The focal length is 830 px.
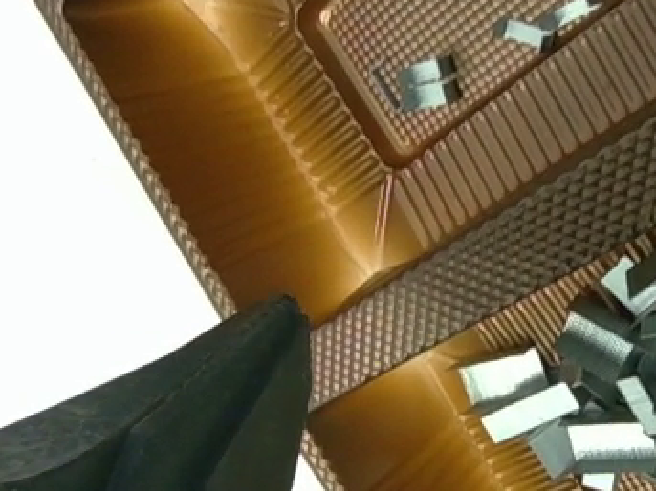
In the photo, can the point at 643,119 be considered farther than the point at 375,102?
No

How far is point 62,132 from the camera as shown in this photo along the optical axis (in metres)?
0.308

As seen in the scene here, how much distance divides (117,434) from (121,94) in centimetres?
14.0

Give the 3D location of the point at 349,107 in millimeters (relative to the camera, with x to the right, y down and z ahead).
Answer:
(6, -36, 221)

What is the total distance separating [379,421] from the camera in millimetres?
211

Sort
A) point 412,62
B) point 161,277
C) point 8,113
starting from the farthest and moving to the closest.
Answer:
point 8,113 → point 161,277 → point 412,62

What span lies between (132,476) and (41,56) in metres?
0.246

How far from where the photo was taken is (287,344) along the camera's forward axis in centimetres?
13.9

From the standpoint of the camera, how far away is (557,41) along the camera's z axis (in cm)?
18.0

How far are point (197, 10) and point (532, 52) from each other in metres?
0.098

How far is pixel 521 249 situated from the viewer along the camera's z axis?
14.5cm

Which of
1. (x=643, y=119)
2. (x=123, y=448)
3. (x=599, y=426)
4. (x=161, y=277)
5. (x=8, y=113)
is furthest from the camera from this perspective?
(x=8, y=113)

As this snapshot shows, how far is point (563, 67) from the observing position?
0.579ft

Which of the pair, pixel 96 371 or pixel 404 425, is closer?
pixel 404 425

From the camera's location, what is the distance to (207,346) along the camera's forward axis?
0.390ft

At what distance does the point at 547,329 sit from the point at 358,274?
0.185 feet

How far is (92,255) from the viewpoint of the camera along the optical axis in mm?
319

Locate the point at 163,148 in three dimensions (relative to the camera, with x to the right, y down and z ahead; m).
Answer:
(-0.039, -0.024, 0.214)

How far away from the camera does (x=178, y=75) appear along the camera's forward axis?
22.4 centimetres

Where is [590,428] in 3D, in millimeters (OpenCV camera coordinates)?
(60, 43, 186)

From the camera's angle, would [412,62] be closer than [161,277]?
Yes

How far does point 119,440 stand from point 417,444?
0.137 meters
